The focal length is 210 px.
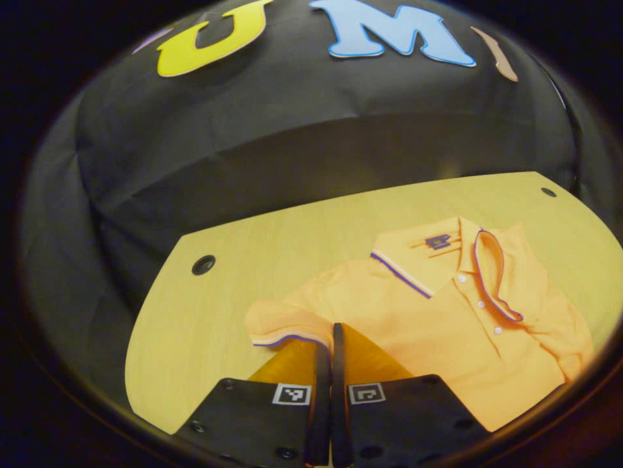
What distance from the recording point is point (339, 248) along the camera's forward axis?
0.32 m

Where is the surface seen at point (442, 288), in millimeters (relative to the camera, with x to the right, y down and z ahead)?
(154, 73, 203)

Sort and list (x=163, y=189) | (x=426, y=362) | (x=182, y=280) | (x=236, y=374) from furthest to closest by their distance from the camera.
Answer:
(x=163, y=189) → (x=182, y=280) → (x=236, y=374) → (x=426, y=362)

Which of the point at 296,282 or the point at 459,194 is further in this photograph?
the point at 459,194

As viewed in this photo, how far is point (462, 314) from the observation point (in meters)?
0.17

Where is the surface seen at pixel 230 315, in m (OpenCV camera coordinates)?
(-0.116, 0.127, 0.254)

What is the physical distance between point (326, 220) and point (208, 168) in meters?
0.33

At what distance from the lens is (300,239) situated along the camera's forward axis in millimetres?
368

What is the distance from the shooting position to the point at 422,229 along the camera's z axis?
11.64 inches

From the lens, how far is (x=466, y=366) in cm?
11.6

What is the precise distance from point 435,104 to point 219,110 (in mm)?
482

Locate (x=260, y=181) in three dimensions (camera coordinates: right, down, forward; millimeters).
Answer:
(-121, -139, 465)

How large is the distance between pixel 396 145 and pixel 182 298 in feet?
1.76

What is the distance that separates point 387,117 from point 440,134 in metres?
0.13

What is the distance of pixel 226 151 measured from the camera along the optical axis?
0.42m

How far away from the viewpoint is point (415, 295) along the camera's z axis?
0.21 m

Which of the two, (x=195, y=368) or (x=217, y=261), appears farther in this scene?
(x=217, y=261)

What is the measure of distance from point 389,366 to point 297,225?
349mm

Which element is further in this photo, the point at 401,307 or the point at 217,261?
the point at 217,261

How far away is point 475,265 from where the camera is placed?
20.3 cm

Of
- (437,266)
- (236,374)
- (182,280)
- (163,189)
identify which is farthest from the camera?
(163,189)

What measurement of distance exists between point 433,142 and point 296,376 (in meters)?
0.51

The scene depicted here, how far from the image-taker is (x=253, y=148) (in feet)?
1.37
